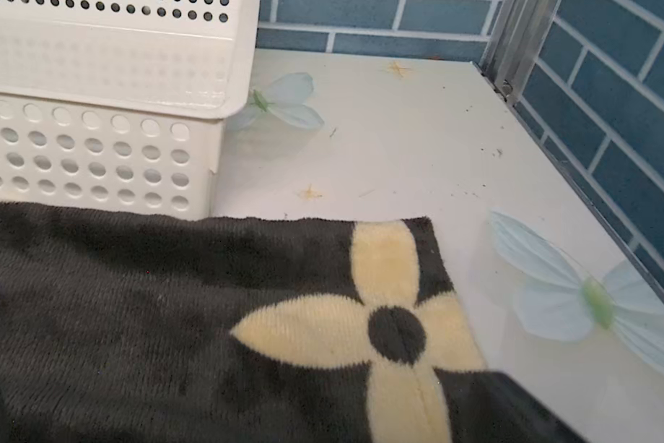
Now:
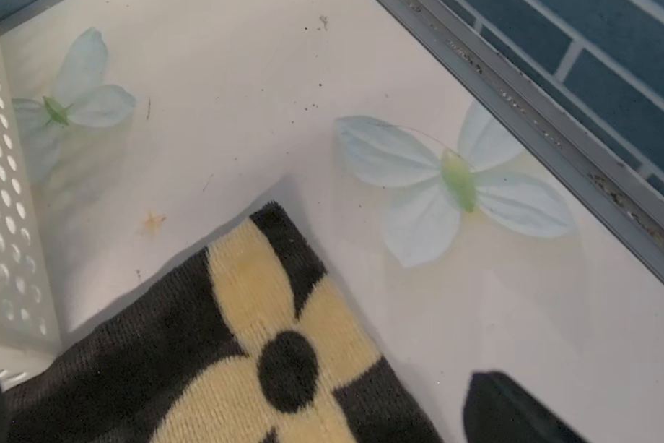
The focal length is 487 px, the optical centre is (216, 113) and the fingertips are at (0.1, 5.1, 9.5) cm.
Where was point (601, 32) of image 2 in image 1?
out of view
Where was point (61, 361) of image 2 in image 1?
[213, 220]
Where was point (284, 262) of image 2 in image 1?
[420, 262]
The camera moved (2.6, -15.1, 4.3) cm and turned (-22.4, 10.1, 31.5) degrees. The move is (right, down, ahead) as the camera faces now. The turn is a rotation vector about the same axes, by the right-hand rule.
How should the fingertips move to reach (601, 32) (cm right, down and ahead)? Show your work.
Match in image 1: out of view, so can't triangulate
Estimated depth: about 25.1 cm
Right of the camera: about 19.9 cm
Down from the camera: about -3.9 cm
From the fingertips = (right, down, depth) - fingertips = (19.9, -3.9, 25.1) - (0.1, 5.1, 9.5) = (19.8, -9.0, 15.6) cm
Would the fingertips close on that exact spot? no
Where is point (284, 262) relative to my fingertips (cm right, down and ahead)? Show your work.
Match in image 1: (420, 262)
Lens distortion: small
With the camera's turn undone = (420, 262) rotated by (22.4, -10.1, -31.5) degrees = (322, -25)
Shift in y = -25 - 262 = -287 px
Pixels from centre = -25 - 113 = -138 px
Depth = (focal length * move down - pixels from centre * move ahead) / shift = (487 * (-15.1) - (-138) * 4.3) / (-287) = (-7353.7 - (-593.4)) / (-287) = -6760.3 / (-287) = 23.6 cm
Right of the camera: about 3.3 cm
Down from the camera: about 6.7 cm
From the fingertips = (right, down, depth) - fingertips = (3.3, 6.7, 23.6) - (0.1, 5.1, 9.5) = (3.2, 1.6, 14.1) cm
Would the fingertips close on that exact spot? no
